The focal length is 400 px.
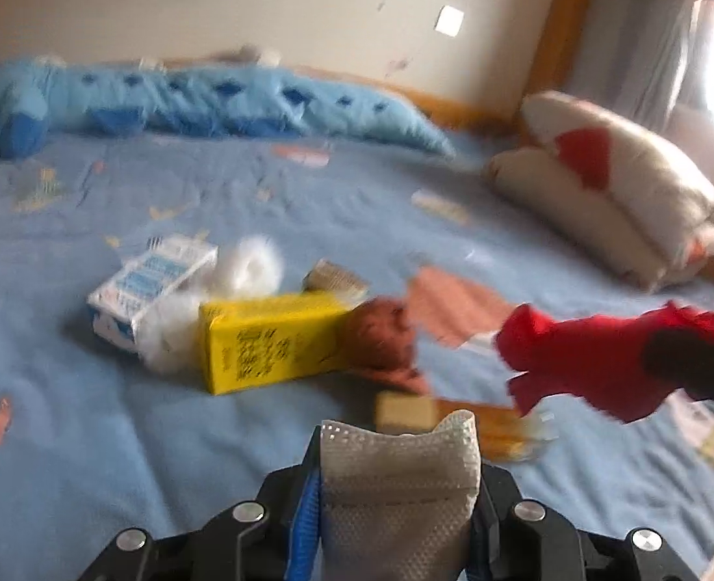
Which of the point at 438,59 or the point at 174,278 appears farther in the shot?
the point at 438,59

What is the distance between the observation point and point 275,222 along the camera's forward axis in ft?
1.69

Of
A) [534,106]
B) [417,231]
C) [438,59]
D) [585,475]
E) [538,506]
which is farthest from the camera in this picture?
[438,59]

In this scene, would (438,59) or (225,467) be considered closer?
(225,467)

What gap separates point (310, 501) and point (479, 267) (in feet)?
1.53

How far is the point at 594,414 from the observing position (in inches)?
11.79

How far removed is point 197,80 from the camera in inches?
32.81

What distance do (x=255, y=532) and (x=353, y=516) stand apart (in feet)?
0.09

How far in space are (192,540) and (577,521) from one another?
24.8 centimetres

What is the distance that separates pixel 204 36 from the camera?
2.956 feet

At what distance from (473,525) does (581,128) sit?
2.969 ft

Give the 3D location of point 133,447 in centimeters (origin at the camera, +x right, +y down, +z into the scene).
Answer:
(-13.3, 8.6, 19.3)

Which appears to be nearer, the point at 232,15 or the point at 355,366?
the point at 355,366

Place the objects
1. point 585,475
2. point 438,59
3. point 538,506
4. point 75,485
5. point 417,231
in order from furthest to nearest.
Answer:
point 438,59 > point 417,231 > point 585,475 > point 75,485 > point 538,506

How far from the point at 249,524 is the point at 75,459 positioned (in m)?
0.18

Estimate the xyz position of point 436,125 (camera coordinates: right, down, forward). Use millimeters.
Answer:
(270, -589, 1315)

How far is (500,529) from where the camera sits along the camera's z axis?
6.9 cm

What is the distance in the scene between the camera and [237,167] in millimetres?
699

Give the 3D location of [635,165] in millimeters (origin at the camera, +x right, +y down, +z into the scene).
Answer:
(552, -274, 638)

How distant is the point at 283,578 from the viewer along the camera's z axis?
0.192ft

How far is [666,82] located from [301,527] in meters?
1.48

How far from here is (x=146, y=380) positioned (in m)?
0.24

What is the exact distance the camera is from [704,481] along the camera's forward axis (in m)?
0.24
